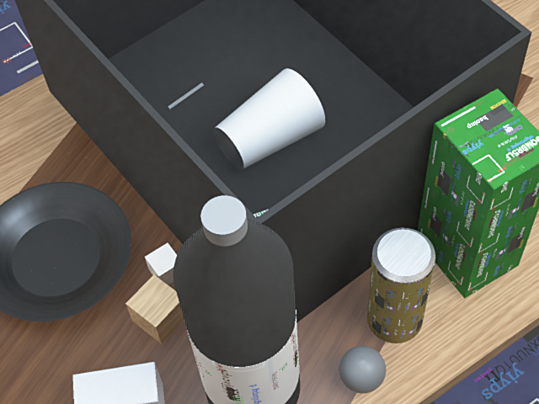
does the can at pixel (399,284) exceed 100 centimetres in distance from the camera
No
Would you say the cube at pixel (156,309) lies more than 200 centimetres from where the camera is?
No
Hey, which is nearer the camera, the spot at (312,144) or the ball at pixel (362,369)?
It looks like the ball at pixel (362,369) is nearer.
Calculate the distance from the ball at pixel (362,369) to the cube at pixel (156,309).
Best guess: 20.0 centimetres.
Can you tell how far the box at pixel (481,191) is from the camera?
Approximately 80.7 centimetres.
